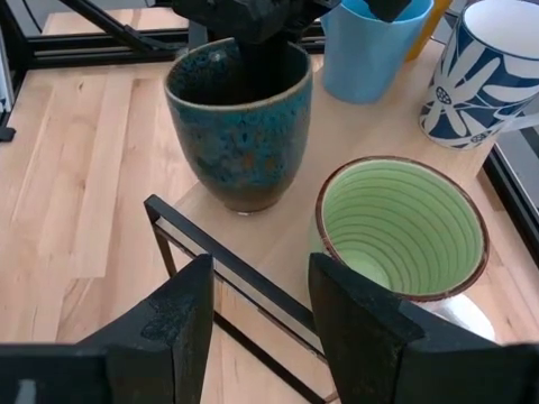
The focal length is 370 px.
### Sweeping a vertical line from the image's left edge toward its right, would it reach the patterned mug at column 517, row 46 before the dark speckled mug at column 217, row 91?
no

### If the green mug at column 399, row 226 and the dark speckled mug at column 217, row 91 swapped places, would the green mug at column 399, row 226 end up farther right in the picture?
no

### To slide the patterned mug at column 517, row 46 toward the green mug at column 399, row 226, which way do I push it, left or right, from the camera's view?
left

